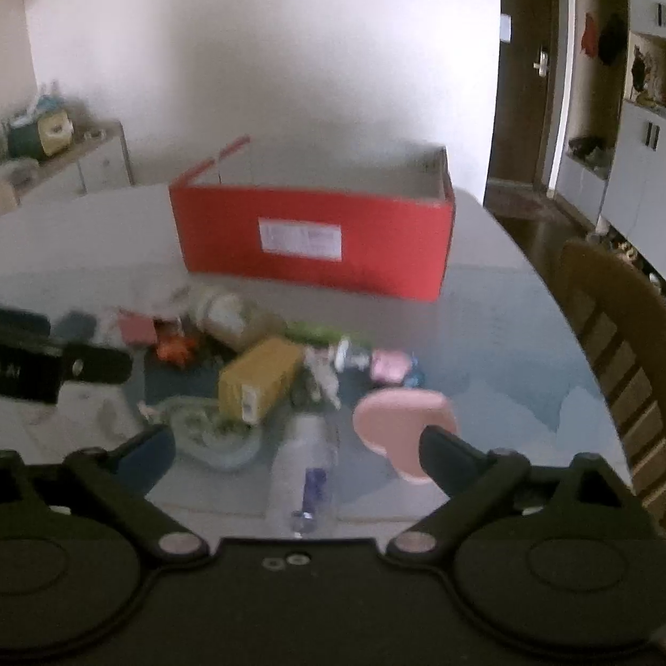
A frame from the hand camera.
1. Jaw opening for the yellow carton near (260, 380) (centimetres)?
That'd be about 3.9 centimetres.
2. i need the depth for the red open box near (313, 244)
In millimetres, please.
357 millimetres from the camera.
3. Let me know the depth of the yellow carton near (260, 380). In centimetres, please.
The depth is 23.8 centimetres.
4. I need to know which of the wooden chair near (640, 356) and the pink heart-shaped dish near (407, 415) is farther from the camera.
The wooden chair is further away.
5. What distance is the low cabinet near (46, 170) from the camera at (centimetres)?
The camera is 85.4 centimetres from the low cabinet near (46, 170).
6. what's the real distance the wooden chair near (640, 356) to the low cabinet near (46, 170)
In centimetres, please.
approx 129.1 centimetres
